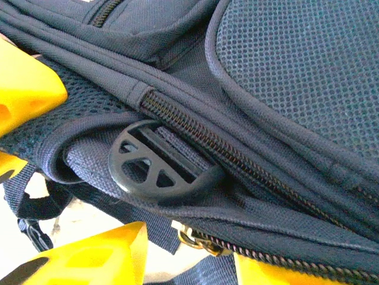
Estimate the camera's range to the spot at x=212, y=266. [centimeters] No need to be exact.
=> 14
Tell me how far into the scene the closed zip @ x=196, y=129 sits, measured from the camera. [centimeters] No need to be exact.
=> 9
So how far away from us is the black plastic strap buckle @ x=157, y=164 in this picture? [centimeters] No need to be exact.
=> 8
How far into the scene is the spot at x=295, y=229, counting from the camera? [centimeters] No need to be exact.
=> 6
